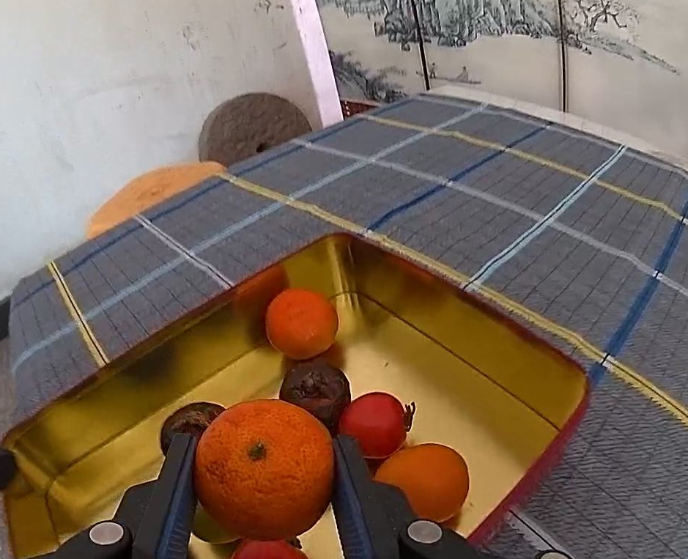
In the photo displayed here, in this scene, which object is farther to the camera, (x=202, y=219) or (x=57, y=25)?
(x=57, y=25)

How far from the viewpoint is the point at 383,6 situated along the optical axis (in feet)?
4.281

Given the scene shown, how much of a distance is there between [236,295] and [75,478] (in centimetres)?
14.3

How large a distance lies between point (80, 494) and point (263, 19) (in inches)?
69.43

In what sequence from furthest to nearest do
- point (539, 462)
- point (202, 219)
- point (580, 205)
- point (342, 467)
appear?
1. point (202, 219)
2. point (580, 205)
3. point (539, 462)
4. point (342, 467)

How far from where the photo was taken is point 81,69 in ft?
4.049

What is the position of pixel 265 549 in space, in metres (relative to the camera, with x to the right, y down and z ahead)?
(-0.026, 0.100, 0.145)

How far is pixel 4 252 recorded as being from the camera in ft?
4.296

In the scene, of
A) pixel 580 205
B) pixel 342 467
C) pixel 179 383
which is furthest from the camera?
pixel 580 205

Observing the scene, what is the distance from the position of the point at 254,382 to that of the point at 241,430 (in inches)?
6.02

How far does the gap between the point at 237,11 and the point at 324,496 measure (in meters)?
1.775

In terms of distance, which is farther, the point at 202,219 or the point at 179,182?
the point at 179,182

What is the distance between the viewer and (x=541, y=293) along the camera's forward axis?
0.915 feet

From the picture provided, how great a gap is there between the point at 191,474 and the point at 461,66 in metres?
1.386

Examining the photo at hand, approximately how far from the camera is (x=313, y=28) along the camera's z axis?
160.5cm

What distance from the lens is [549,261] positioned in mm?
304

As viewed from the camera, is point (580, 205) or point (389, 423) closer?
point (389, 423)

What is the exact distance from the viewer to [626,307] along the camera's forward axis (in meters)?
0.258

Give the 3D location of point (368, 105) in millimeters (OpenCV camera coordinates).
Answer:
(113, -674, 1665)

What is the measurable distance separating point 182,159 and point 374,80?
776mm

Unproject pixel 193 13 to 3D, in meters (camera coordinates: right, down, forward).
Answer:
(-0.491, -0.986, 1.374)

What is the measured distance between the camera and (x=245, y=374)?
10.10 inches

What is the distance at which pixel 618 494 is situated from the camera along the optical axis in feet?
0.544
